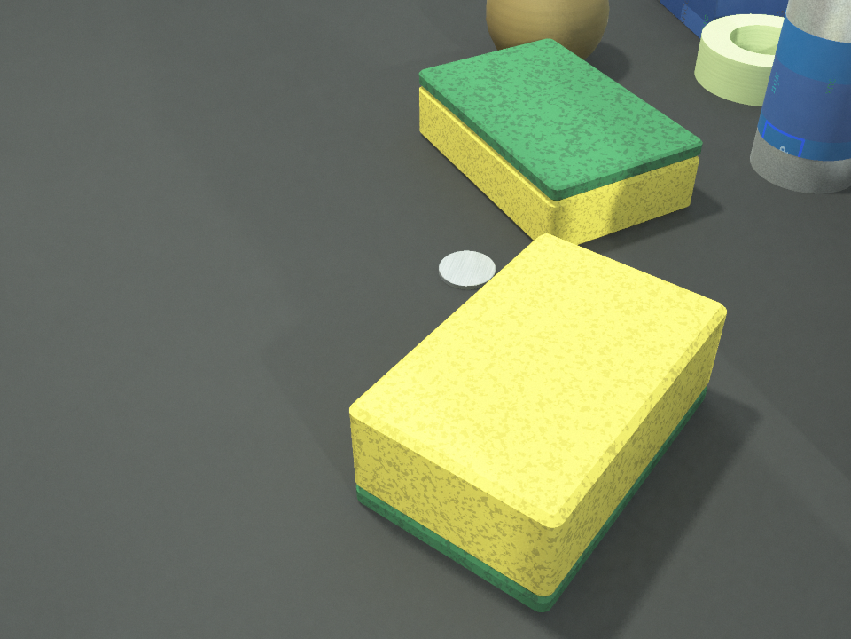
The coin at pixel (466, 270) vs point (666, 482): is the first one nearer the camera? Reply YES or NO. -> NO
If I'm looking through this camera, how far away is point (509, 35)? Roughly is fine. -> 43 cm, roughly.
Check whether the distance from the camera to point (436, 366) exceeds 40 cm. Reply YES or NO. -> NO
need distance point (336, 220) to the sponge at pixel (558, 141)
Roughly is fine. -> Close to 9 cm.
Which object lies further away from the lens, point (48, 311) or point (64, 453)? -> I'd go with point (48, 311).
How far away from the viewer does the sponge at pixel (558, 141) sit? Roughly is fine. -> Approximately 35 cm.
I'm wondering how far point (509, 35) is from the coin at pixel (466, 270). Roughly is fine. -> 14 cm or so.
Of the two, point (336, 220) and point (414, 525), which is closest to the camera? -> Point (414, 525) sits closer.
